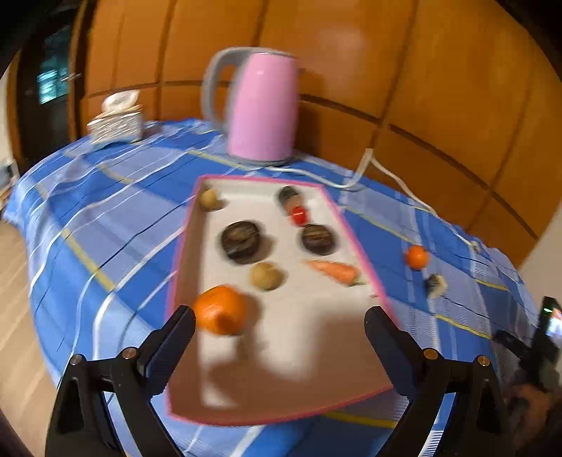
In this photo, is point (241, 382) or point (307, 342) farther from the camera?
point (307, 342)

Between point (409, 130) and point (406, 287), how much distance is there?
1.350 feet

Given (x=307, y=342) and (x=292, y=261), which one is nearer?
(x=307, y=342)

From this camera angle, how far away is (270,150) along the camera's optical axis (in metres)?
0.40

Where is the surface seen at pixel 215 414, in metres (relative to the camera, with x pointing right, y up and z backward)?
(-0.046, -0.121, -0.114)

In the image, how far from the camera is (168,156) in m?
0.40

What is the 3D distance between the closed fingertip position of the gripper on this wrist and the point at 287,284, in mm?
87

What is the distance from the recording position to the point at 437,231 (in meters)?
0.40

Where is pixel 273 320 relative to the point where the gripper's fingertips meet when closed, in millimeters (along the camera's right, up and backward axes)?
(-5, -33, -54)

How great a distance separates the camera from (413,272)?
28.7 cm

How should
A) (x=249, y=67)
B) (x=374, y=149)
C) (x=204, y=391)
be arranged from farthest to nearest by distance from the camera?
(x=374, y=149)
(x=249, y=67)
(x=204, y=391)

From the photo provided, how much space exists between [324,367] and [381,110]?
0.55 m

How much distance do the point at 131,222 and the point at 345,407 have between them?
31.9 cm

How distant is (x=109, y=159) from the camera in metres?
0.38

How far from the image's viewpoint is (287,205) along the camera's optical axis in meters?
0.29

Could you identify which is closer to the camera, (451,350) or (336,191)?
(451,350)

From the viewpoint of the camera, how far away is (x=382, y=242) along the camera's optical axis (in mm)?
322

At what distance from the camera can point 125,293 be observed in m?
0.17

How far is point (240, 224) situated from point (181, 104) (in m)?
0.67

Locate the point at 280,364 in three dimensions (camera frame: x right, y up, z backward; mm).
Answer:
(1, -96, -154)

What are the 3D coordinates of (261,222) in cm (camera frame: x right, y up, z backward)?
(-2.3, 2.9, -28.4)

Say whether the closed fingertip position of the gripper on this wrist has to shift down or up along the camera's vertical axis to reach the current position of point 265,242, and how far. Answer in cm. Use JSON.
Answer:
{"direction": "up", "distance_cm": 3.8}

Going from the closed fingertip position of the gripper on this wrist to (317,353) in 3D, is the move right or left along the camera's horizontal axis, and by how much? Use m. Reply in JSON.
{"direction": "right", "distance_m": 0.032}

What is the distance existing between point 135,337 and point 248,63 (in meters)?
0.44

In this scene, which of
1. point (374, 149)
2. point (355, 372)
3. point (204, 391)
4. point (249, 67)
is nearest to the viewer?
point (204, 391)

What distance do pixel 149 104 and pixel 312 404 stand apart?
0.98 m

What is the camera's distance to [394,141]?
45.5 centimetres
